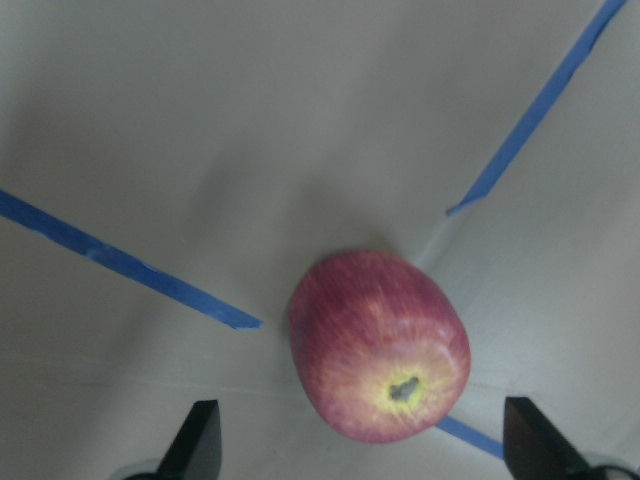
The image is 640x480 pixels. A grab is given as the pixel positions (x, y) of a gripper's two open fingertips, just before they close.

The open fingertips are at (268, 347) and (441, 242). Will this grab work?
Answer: No

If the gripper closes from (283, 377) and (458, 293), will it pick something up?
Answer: Yes

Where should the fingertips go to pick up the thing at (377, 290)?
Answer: [[292, 392], [456, 290]]

